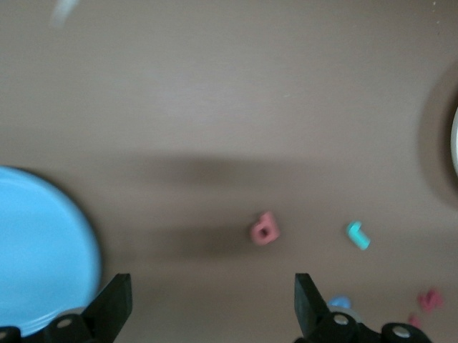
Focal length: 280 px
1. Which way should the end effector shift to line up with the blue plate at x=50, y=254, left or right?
left
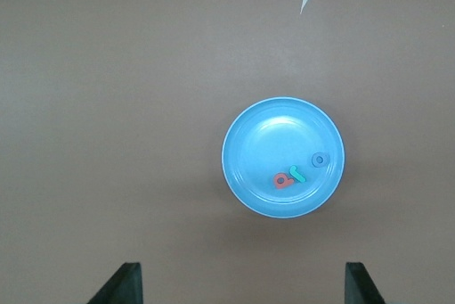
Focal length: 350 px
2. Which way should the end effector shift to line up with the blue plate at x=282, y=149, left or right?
right
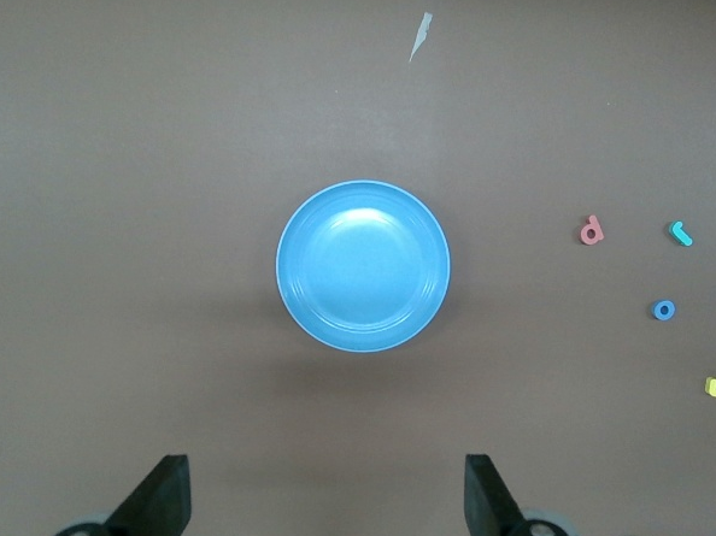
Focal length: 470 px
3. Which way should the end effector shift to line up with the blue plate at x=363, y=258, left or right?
right
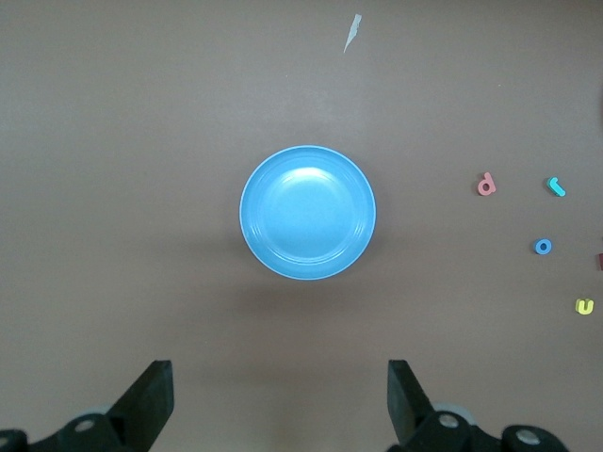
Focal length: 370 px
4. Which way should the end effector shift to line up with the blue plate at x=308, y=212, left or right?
right
